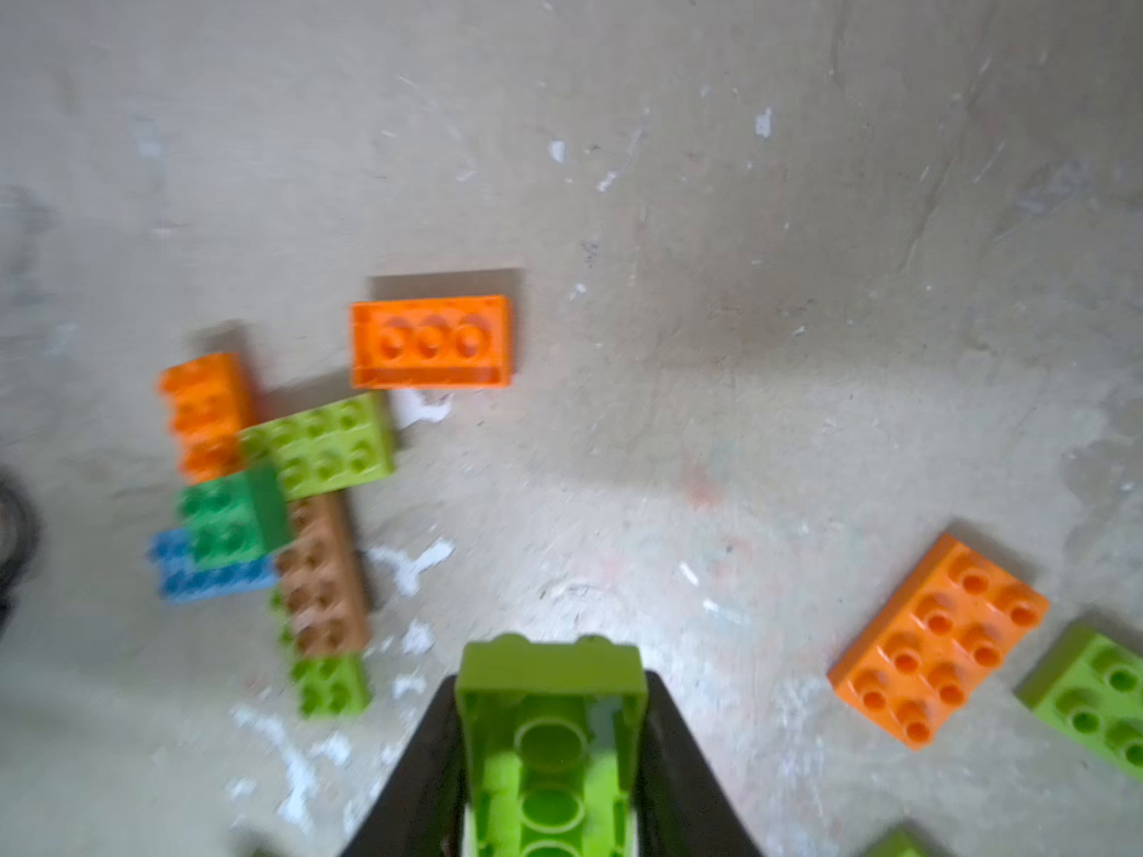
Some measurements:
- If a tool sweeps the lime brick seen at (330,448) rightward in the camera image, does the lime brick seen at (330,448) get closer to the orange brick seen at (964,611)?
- Yes
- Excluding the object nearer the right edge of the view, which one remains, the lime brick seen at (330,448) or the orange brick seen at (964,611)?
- The lime brick
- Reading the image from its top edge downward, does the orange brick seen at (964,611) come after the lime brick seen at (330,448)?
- Yes
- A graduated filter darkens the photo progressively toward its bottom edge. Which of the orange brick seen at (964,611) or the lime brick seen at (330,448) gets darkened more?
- The orange brick
